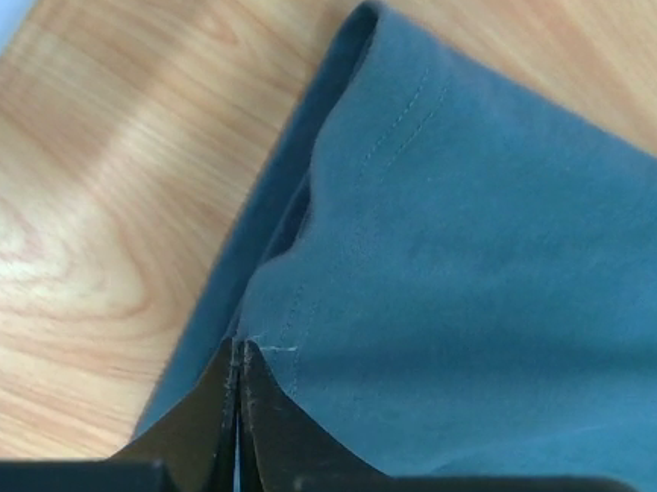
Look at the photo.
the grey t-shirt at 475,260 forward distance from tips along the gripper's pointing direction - 32mm
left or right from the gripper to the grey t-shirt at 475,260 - right
